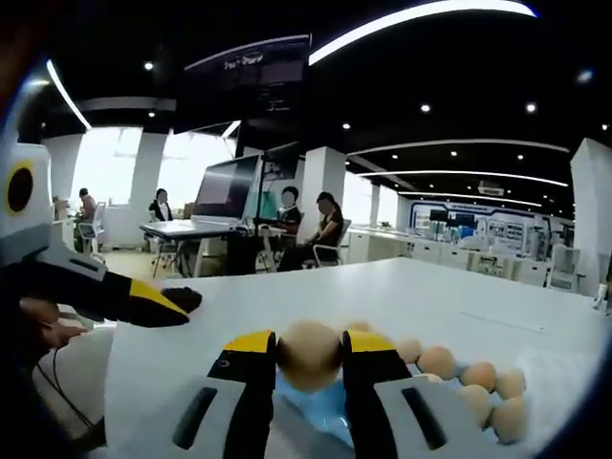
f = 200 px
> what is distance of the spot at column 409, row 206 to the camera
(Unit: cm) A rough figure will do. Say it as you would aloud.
Five hundred ninety-seven centimetres.
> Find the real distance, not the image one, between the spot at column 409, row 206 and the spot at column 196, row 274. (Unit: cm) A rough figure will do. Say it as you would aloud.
Six hundred twenty-four centimetres.
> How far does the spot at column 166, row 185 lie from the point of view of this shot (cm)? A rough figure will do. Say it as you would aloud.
Three hundred fifty-eight centimetres.
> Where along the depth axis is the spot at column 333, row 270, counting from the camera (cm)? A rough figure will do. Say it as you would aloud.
Sixty-nine centimetres.
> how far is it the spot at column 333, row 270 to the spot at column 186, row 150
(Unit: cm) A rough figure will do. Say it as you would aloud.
Four hundred seventy-two centimetres.
